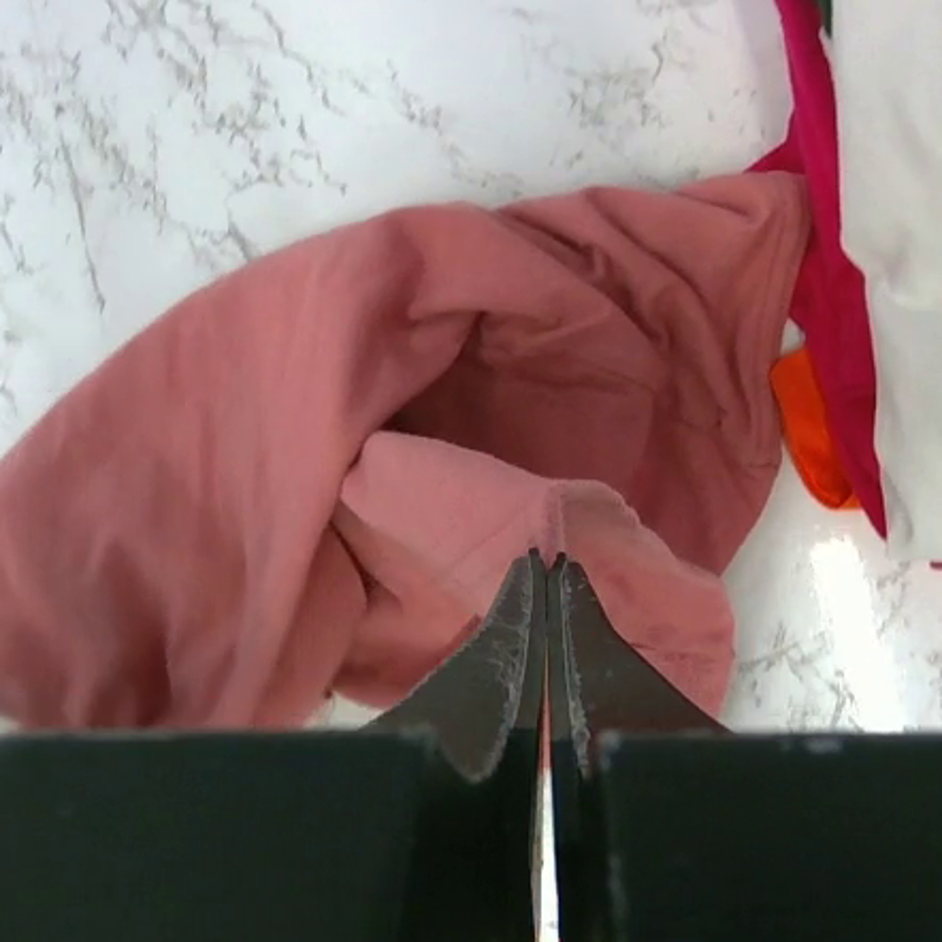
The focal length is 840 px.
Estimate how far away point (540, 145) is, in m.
0.334
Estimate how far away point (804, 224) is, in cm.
28.9
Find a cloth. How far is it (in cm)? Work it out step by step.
Pixel: (275, 508)
Endpoints: (336, 232), (352, 696)
Size in pixels = sqrt((352 - 336)^2 + (696 - 232)^2) = 464 px
Real size ≈ 18.3 cm
Distance from the camera = focal length * real size / size in pixels = 840 * 18.3 / 464 = 33.1 cm
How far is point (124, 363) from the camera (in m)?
0.335
